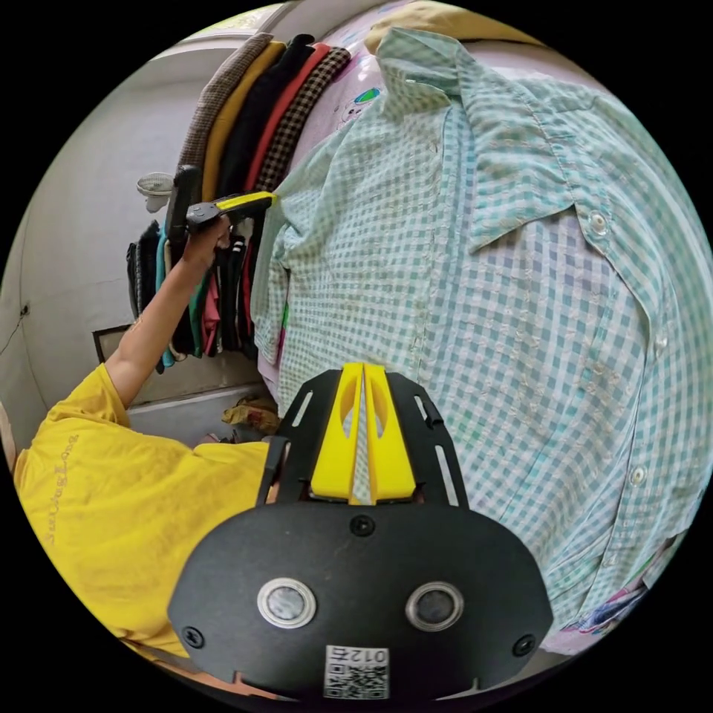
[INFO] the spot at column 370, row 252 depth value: 23 cm
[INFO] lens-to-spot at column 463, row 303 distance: 16 cm
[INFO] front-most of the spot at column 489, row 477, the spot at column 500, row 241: The spot at column 500, row 241
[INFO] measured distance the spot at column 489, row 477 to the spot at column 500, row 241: 20 cm
